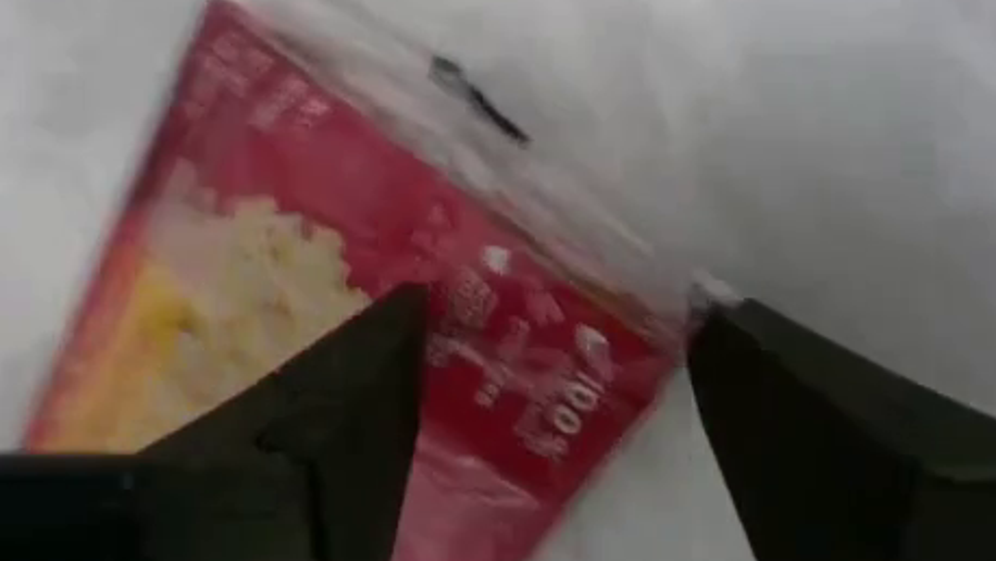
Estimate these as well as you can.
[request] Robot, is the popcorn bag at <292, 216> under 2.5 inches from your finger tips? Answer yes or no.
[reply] yes
